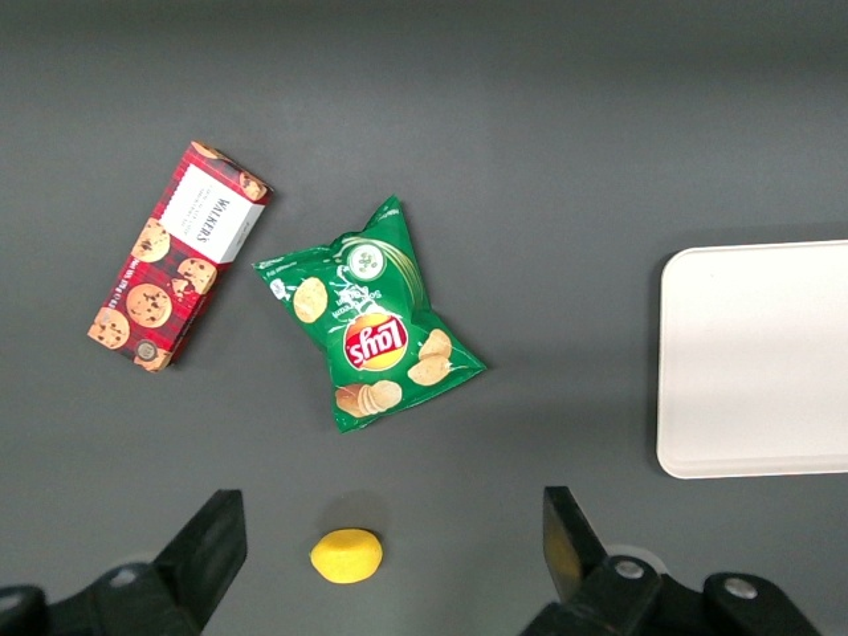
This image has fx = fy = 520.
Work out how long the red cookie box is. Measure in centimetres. approximately 22.2 centimeters
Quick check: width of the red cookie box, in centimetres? approximately 8.3 centimeters
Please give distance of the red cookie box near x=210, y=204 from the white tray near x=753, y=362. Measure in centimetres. approximately 58.4 centimeters
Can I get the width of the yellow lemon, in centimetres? approximately 6.7 centimeters
